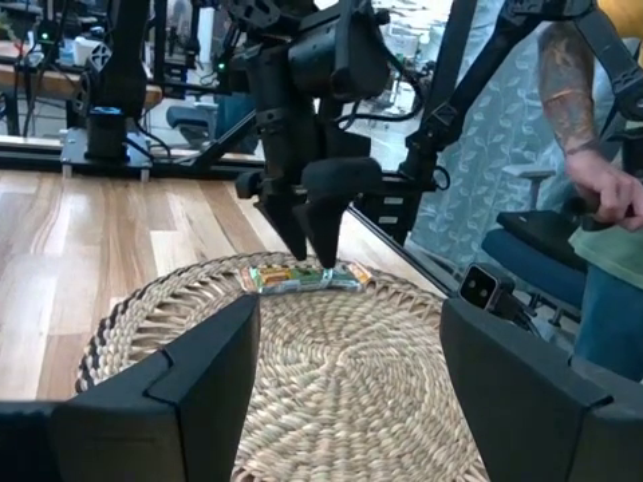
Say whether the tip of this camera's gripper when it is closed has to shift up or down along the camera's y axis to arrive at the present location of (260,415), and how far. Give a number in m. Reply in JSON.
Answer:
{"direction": "down", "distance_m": 0.103}

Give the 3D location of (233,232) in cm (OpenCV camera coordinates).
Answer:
(-11.9, -1.2, 58.7)

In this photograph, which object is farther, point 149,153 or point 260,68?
point 149,153

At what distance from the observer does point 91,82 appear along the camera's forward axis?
2.001 feet

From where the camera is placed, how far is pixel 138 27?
1.940 feet

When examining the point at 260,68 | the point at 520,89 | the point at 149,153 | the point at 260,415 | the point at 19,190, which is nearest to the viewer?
the point at 260,415

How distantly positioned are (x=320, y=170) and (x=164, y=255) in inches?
9.28

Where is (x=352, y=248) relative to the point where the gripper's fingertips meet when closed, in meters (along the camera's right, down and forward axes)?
(0.034, -0.009, 0.502)

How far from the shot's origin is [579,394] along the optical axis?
6.1cm

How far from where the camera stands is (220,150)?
0.781 metres

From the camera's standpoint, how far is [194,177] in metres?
0.758

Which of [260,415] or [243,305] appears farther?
[260,415]

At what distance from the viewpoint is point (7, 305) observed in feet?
1.181

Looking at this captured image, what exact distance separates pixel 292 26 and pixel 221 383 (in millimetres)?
367

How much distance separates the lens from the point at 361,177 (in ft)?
1.214

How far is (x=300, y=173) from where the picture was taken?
40.4 cm

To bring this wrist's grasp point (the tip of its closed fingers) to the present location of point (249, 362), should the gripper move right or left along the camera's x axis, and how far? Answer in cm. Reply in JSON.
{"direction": "left", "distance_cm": 2.5}

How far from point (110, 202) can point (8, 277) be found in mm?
218

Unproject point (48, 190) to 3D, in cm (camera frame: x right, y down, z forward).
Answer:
(-37.4, -6.9, 59.2)

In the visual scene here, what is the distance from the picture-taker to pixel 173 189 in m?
0.697

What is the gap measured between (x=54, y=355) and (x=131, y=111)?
0.444 m

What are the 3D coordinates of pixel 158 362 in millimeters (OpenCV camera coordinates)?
(-26, 19, 69)

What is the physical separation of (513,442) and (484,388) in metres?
0.012

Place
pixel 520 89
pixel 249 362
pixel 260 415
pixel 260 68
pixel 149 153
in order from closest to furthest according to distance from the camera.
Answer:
1. pixel 249 362
2. pixel 260 415
3. pixel 260 68
4. pixel 149 153
5. pixel 520 89

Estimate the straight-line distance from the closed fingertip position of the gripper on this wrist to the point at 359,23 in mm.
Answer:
310

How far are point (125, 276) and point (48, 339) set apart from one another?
0.365 ft
